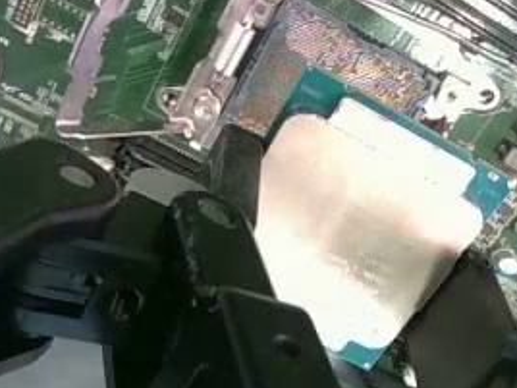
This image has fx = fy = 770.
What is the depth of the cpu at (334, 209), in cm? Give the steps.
True size ≈ 4.2 cm
Endpoints: (262, 163), (442, 280)
Size in pixels = sqrt((442 - 262)^2 + (280 - 163)^2) = 215 px
Depth = focal length * true size / size in pixels = 770 * 4.2 / 215 = 15.0 cm
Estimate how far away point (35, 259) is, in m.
0.098
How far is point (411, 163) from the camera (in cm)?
13.8
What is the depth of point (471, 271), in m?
0.143
